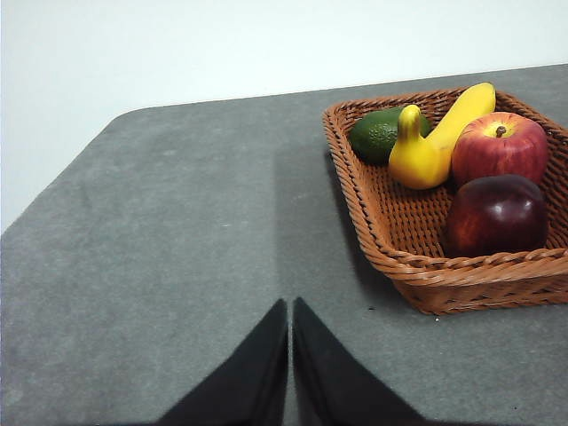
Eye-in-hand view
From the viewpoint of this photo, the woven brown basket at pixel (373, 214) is 259 mm away.
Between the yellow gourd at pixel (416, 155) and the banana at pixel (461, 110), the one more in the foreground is the yellow gourd.
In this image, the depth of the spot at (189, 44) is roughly 664 mm.
